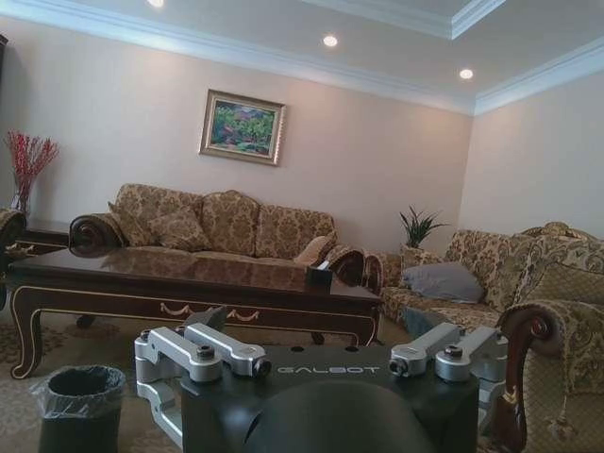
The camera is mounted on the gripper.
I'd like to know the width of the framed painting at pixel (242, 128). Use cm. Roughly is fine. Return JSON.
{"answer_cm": 79}
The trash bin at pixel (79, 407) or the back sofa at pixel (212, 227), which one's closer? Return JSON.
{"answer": "trash bin"}
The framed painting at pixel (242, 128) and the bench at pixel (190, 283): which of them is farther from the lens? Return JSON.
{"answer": "framed painting"}
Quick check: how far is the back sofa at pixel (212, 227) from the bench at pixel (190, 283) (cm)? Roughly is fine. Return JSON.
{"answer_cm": 180}
